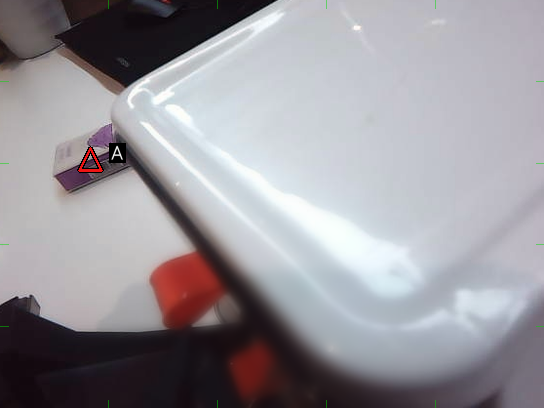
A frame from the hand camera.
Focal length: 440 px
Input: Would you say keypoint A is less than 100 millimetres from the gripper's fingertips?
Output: no
